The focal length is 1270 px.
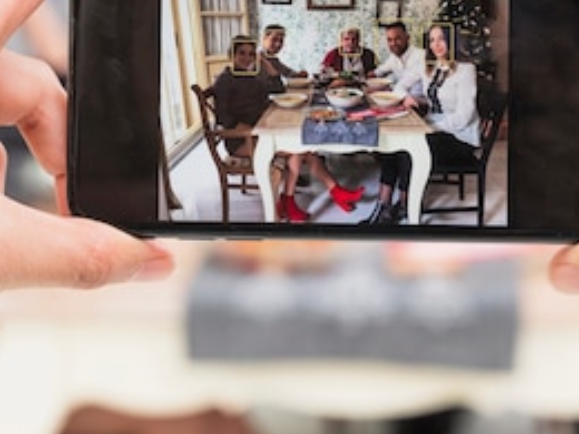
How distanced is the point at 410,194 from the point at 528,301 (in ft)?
2.83

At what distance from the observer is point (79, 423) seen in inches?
76.1

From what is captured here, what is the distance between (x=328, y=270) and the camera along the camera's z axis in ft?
5.38

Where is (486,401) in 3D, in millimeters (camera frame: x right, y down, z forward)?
(250, 233, 1620)

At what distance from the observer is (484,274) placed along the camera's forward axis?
5.32ft

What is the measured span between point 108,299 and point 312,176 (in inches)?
35.7

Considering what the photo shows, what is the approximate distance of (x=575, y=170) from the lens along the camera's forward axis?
2.44ft

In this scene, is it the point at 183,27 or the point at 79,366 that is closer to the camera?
the point at 183,27

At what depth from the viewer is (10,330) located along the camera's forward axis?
5.34ft

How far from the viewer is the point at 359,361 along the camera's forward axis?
62.8 inches

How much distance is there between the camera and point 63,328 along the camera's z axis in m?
1.62

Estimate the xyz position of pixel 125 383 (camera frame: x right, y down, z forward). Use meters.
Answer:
(-0.21, 0.21, 1.64)

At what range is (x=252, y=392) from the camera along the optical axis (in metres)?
1.63

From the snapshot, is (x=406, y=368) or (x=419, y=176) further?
(x=406, y=368)

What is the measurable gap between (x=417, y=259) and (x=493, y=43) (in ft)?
3.13

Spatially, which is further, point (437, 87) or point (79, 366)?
point (79, 366)

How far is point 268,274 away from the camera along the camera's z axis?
1.63 meters

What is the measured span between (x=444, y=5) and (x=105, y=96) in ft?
0.68

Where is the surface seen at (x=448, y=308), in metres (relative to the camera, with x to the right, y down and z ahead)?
(0.20, 0.11, 1.56)

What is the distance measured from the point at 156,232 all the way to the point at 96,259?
0.19 feet

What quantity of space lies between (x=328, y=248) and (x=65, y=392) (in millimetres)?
389
